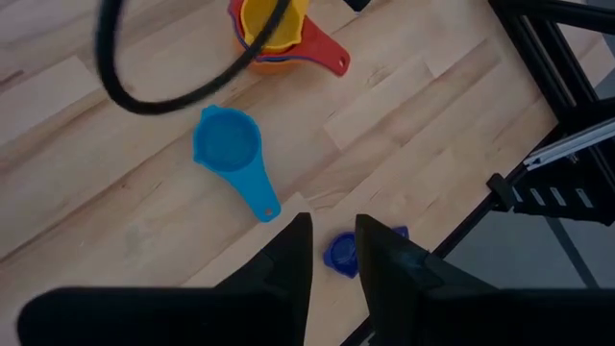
<question>I need to know whether the light blue cup seen at (227,143) is less than 54 centimetres from the hand's fingertips. True or false?</question>
<answer>True</answer>
<question>I need to know whether the yellow cup seen at (291,34) is less than 10 centimetres from the hand's fingertips. True or false?</question>
<answer>False</answer>
